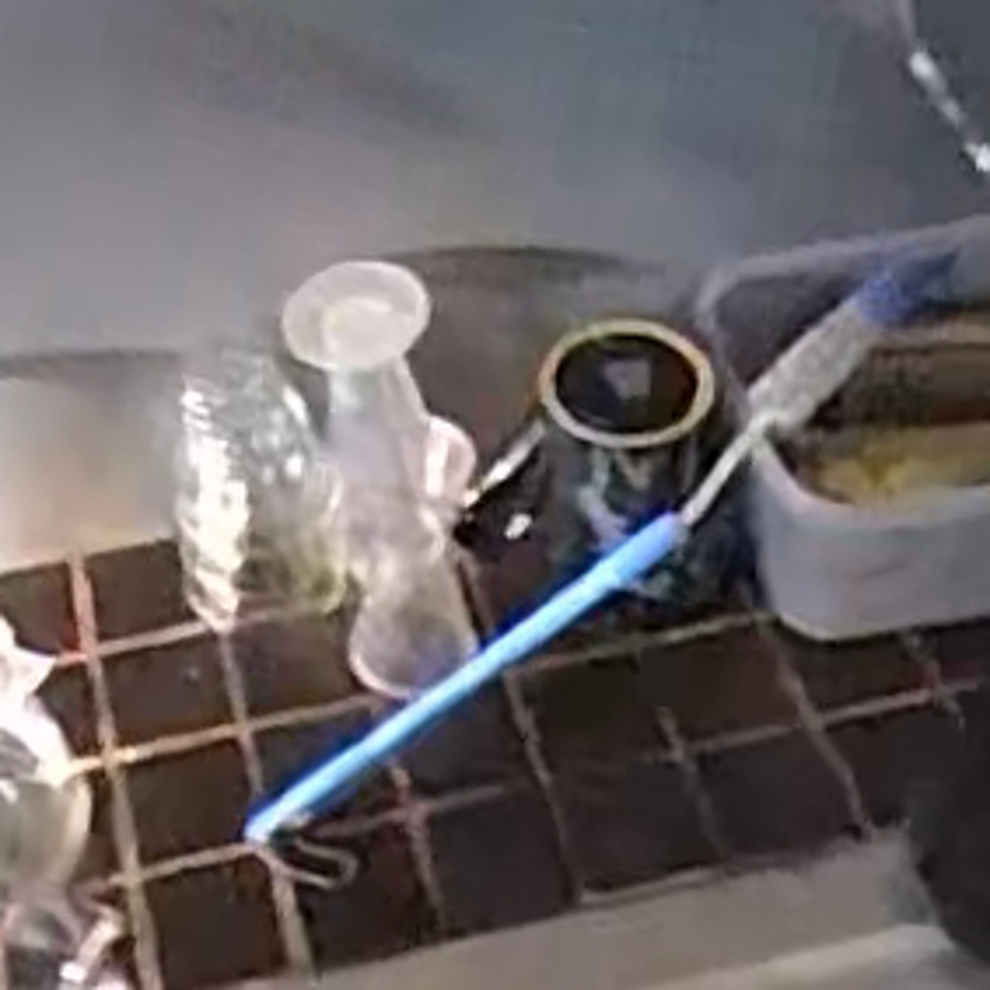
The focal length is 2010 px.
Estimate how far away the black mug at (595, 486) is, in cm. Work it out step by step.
Opposite edges: (637, 316), (637, 609)
Physical span ≈ 11.2 cm
Apparent span = 609 − 316 = 293 px
Distance = focal length × physical span / apparent span = 2010 × 11.2 / 293 = 76.8 cm
